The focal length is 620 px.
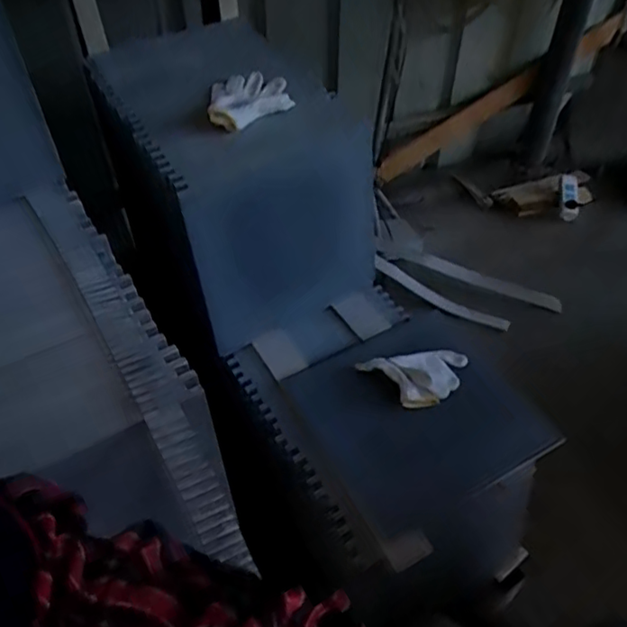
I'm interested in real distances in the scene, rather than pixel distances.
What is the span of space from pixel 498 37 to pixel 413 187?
19.00 inches

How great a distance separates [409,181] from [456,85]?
0.315 meters

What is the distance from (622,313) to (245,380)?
1.511 metres

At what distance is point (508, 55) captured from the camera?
1797mm

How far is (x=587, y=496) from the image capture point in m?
1.830

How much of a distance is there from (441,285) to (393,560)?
1.066 metres

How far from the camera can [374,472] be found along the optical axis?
860 millimetres

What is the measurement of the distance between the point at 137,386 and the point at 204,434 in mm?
90

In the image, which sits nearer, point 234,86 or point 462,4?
point 234,86

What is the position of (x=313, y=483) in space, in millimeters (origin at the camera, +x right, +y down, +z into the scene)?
(1, 242, 880)

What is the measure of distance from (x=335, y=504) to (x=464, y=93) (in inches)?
55.03

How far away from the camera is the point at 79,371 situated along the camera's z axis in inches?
25.77

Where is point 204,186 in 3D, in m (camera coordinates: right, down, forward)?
(-0.154, -0.179, 0.868)

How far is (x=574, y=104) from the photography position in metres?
2.091

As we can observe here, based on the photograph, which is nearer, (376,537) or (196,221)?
(376,537)

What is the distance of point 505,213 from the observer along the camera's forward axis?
1933 mm

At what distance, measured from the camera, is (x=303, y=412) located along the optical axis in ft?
3.093

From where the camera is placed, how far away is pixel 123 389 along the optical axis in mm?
622

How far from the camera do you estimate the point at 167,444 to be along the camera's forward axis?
0.585 meters

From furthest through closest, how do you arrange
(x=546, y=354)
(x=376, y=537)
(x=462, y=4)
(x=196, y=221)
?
(x=546, y=354) → (x=462, y=4) → (x=196, y=221) → (x=376, y=537)

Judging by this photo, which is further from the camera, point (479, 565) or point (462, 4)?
point (462, 4)

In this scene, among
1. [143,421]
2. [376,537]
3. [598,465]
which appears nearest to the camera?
[143,421]

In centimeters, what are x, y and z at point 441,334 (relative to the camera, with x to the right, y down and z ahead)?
(36.5, 6.0, 175.8)
